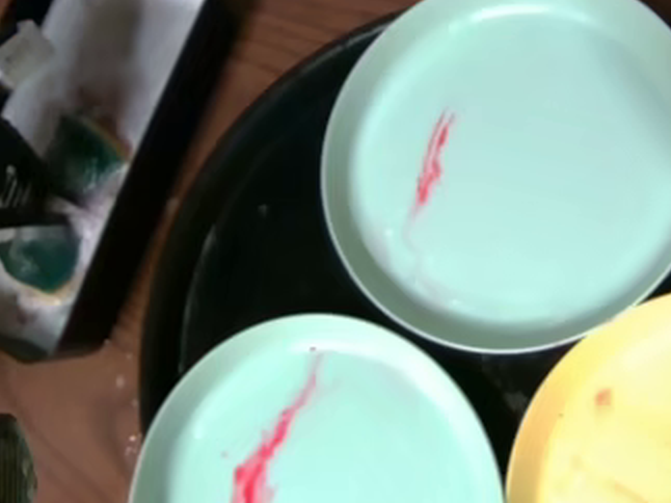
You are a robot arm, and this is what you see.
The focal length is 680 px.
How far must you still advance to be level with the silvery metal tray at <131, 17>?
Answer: around 42.1 centimetres
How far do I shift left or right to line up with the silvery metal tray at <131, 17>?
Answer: left by 15.4 centimetres
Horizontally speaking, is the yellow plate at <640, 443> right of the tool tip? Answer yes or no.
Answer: yes
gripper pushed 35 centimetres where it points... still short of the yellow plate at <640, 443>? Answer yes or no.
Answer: no
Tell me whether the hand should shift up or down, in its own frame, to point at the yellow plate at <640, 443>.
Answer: down
